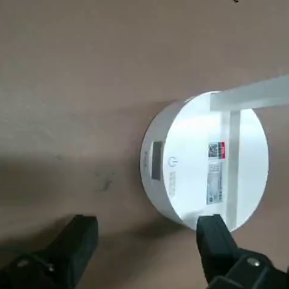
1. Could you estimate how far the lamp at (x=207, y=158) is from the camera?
17.9 cm
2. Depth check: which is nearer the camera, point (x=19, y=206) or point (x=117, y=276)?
point (x=19, y=206)
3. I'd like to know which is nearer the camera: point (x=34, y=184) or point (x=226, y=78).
point (x=34, y=184)
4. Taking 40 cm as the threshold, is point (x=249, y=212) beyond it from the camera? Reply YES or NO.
NO
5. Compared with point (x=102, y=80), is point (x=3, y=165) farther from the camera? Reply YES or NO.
NO
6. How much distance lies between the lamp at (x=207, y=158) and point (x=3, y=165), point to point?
14.0 cm
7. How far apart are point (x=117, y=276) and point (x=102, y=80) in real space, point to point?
15.2 cm
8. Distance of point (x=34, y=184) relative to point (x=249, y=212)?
17.3 cm
